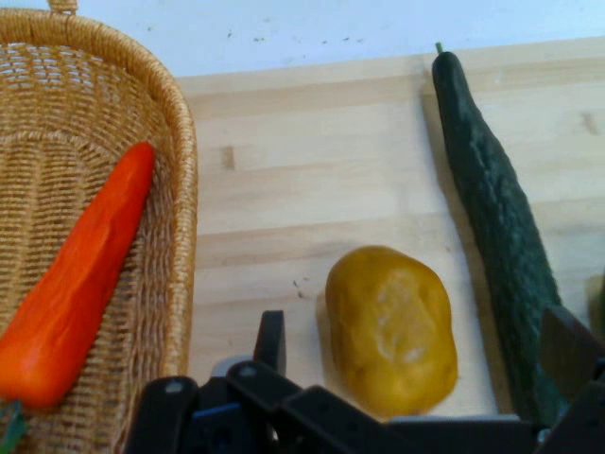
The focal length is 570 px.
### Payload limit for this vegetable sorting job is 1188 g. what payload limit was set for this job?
The payload limit is set to 1188 g.

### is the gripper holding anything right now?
No, the jaws look open and nothing is gripped between them.

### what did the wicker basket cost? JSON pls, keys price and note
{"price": null, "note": "can't tell the price from a photo"}

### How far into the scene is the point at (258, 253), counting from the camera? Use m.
Approximately 0.355 metres.

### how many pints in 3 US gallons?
24 US pints

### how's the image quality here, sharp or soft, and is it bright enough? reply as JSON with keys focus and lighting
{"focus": "slightly soft", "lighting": "bright"}

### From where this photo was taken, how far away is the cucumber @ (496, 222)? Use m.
Approximately 0.322 metres.

